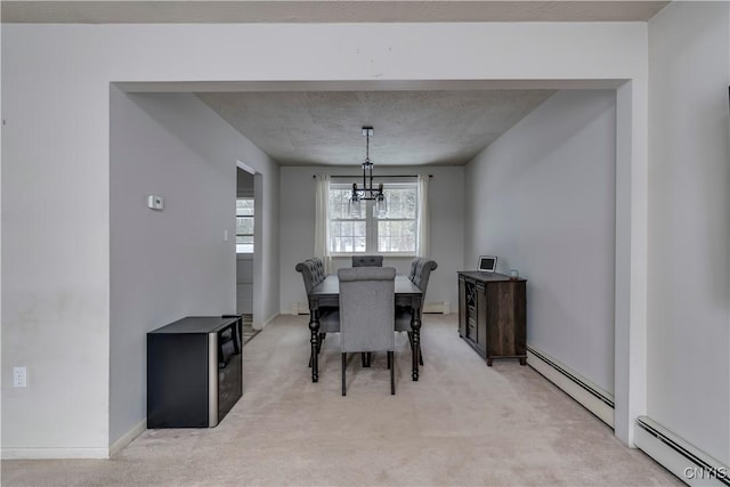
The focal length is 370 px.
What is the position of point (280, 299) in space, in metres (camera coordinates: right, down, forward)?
(-1.39, 0.92, 6.03)

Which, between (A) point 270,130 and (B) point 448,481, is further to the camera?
(A) point 270,130

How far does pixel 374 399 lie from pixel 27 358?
2.12 metres

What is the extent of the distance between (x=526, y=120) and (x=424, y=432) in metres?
2.98

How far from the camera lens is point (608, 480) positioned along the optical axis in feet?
5.85

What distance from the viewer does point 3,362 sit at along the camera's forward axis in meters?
1.99

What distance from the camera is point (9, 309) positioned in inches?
78.6

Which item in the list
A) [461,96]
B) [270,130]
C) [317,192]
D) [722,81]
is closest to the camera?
[722,81]

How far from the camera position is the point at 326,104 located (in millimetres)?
3180

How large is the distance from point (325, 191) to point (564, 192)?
375 centimetres

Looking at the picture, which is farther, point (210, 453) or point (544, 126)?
point (544, 126)

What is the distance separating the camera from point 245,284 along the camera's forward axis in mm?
6234

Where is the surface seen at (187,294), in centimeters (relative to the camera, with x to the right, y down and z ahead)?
(-137, 40, 285)

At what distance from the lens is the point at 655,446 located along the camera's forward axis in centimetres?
192

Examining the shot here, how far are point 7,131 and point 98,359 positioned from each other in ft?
4.35

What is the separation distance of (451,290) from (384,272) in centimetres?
357

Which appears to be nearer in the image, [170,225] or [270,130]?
[170,225]

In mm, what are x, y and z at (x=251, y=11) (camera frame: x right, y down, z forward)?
(-585, -1194, 1896)

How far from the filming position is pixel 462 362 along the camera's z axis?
142 inches

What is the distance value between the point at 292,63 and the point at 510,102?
2.02 m

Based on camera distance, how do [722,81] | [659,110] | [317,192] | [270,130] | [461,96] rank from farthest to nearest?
[317,192], [270,130], [461,96], [659,110], [722,81]

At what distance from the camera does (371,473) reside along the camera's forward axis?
1.85 meters

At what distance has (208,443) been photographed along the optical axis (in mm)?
2160
